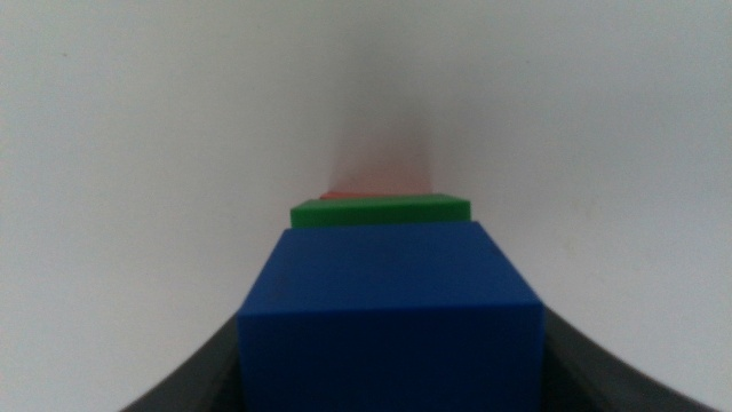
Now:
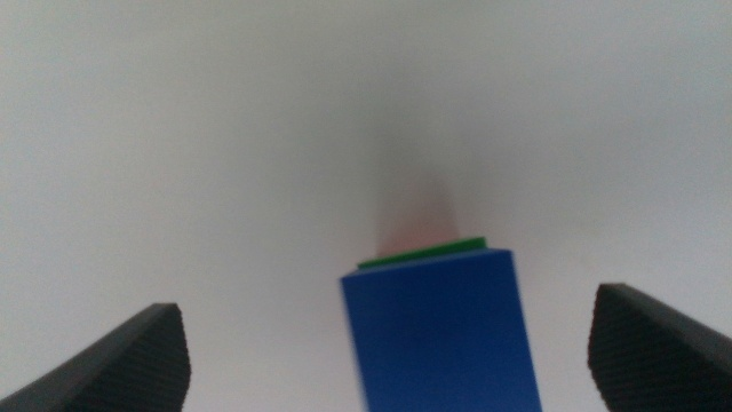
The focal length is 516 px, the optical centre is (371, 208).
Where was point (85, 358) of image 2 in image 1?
on the gripper
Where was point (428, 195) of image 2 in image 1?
[405, 131]
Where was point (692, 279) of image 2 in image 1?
[682, 288]
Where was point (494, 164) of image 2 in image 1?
[492, 109]
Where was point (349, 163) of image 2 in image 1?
[316, 71]
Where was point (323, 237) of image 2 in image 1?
[268, 157]
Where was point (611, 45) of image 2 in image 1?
out of view
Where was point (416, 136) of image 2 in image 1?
[406, 55]
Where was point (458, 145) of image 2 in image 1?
[454, 78]
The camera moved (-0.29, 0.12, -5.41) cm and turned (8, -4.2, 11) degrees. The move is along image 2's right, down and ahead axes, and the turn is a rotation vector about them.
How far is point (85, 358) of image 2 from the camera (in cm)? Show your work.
In image 1: it moves with the camera, so can't triangulate
Estimated depth: about 9.1 cm
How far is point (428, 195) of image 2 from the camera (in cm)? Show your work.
In image 1: (405, 131)
Lens distortion: small
Corrected for the turn = (405, 131) rotated by (-8, 4.2, -11) degrees = (434, 194)
Parallax in x = 434 - 428 = 6 px, too small to triangulate
Estimated depth: about 29.8 cm
